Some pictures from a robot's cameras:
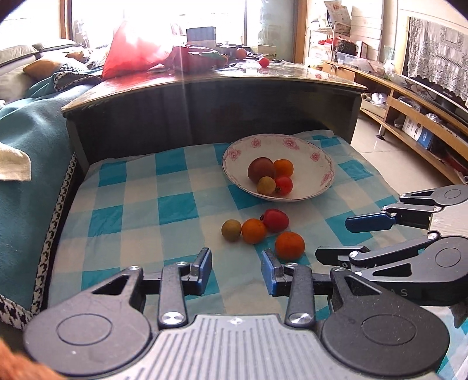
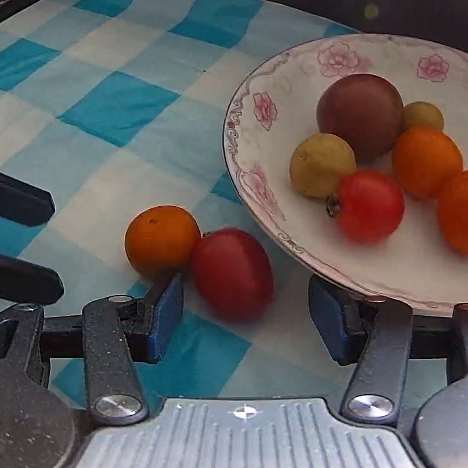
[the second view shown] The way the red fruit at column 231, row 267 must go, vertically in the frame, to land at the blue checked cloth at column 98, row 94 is up.
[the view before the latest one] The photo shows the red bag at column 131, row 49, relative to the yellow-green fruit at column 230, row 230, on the left.
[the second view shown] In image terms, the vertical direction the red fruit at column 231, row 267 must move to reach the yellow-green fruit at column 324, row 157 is up.
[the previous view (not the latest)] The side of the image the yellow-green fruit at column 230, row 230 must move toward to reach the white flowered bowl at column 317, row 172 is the right.
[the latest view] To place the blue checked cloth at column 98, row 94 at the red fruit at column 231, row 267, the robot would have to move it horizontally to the right in the image.
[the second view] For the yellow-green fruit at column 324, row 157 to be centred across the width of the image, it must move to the left.
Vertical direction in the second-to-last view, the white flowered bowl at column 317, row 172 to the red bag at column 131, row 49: up.
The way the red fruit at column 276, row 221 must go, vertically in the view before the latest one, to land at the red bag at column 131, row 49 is up.
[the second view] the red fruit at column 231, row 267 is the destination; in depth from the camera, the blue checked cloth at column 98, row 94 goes closer
